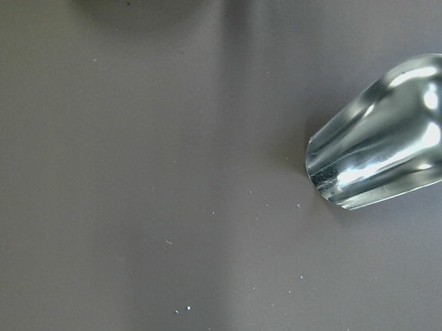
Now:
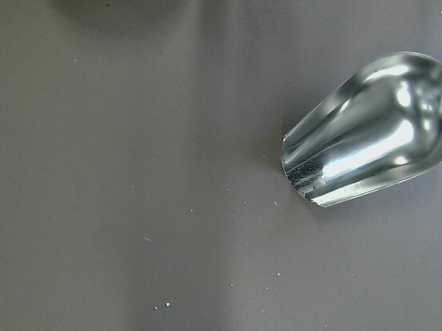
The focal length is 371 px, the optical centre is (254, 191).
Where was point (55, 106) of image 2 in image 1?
[75, 106]
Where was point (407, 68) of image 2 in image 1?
[435, 70]
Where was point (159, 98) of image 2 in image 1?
[180, 98]
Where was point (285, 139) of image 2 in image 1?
[310, 141]
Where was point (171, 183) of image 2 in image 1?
[192, 185]
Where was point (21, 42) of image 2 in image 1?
[40, 41]
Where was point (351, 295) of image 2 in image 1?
[374, 299]
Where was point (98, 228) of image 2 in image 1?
[118, 231]
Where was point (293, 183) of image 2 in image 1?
[317, 186]
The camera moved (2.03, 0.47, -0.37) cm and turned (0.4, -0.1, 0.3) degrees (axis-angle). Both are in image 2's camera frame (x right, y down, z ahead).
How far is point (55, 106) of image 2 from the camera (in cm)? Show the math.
Same point in image 1: (75, 106)
Lens distortion: small
Without the rotation = (75, 106) rotated by (-0.4, 0.1, -0.3) degrees = (76, 110)
Disparity in x = 76 − 55 = 21 px
Pixels from centre = 76 − 254 = -178 px
Depth = (focal length × move right − pixels from centre × move ahead) ÷ disparity = (371 × 2.03 − (-178) × (-0.37)) ÷ 21 = (753.13 − 65.86) ÷ 21 = 687.27 ÷ 21 = 32.7 cm
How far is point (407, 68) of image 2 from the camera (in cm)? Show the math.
Same point in image 1: (435, 70)
Lens distortion: small
Without the rotation = (435, 70) rotated by (-0.4, 0.1, -0.3) degrees = (435, 72)
Disparity in x = 435 − 407 = 28 px
Pixels from centre = 435 − 254 = 181 px
Depth = (focal length × move right − pixels from centre × move ahead) ÷ disparity = (371 × 2.03 − 181 × (-0.37)) ÷ 28 = (753.13 − (-66.97)) ÷ 28 = 820.1 ÷ 28 = 29.3 cm
